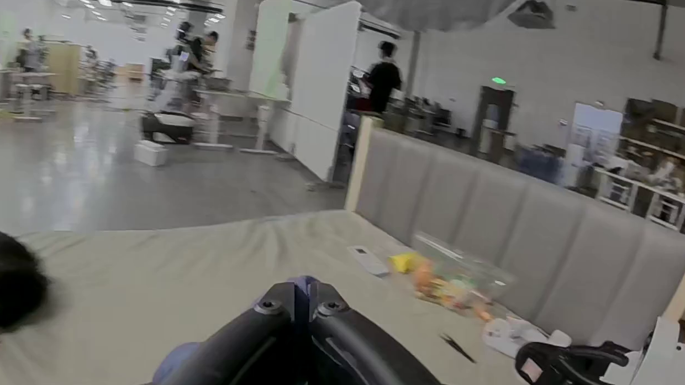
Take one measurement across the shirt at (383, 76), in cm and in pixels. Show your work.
True span ≈ 57.4 cm
Edges: (381, 61), (387, 103)
Span in pixels = sqrt((387 - 381)^2 + (103 - 61)^2) = 42 px
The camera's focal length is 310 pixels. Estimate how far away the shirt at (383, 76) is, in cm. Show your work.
Distance from the camera = focal length * true span / span in pixels = 310 * 57.4 / 42 = 423.7 cm
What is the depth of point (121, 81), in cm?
578.5
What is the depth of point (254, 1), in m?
5.633
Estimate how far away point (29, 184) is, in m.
1.954
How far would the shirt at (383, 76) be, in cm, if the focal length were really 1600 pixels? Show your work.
Distance from the camera = focal length * true span / span in pixels = 1600 * 57.4 / 42 = 2186.7 cm
